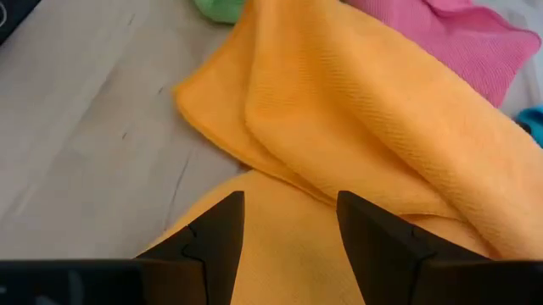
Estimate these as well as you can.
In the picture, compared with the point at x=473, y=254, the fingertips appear higher.
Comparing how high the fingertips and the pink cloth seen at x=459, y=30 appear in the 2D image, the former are lower.
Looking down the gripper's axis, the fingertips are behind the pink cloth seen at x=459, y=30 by 17.8 cm.
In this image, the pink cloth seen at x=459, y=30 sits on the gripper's right.
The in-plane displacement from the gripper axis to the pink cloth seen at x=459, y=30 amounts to 16.3 cm to the right and 7.4 cm up.
